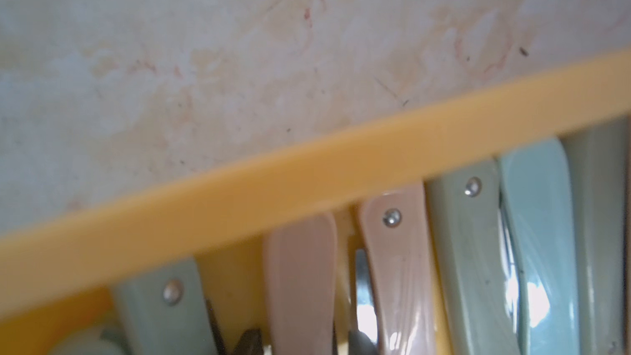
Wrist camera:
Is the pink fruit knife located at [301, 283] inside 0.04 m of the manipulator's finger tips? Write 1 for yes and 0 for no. 1
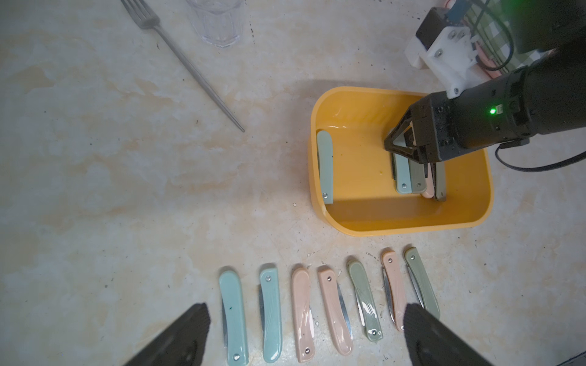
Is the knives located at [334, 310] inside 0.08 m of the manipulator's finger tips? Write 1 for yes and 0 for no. 0
